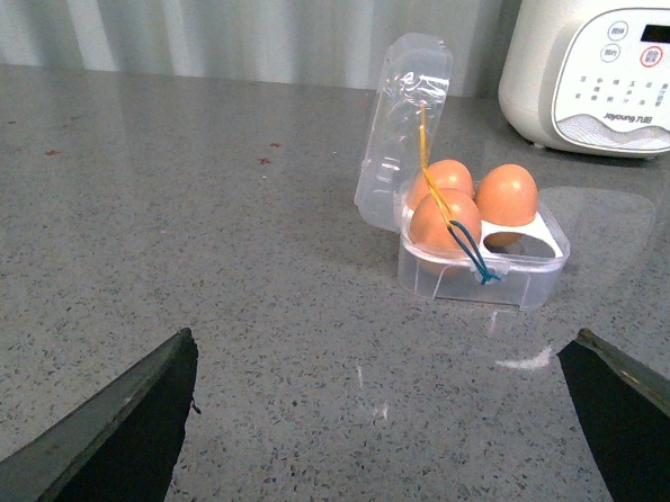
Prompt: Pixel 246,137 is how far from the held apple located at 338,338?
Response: Held apple not visible

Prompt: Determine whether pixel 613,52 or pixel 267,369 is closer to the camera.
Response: Pixel 267,369

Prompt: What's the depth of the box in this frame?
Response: Around 25.6 centimetres

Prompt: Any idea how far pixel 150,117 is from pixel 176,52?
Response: Around 23.8 centimetres

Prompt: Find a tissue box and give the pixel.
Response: Not found

